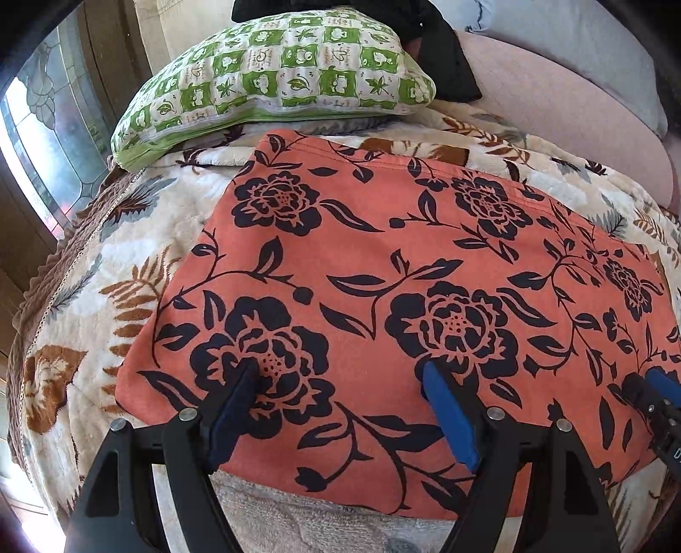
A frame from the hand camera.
Let me know the depth of the orange garment at (383, 264). No need to be exact.
Roughly 15 cm from the viewpoint.
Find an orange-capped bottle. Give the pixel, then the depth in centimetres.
I can't tell, because I don't see any orange-capped bottle.
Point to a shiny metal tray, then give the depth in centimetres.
The camera can't see the shiny metal tray from here.
Can you see whether the surface at (373, 427) or the surface at (398, 256) is farther from the camera?
It's the surface at (398, 256).
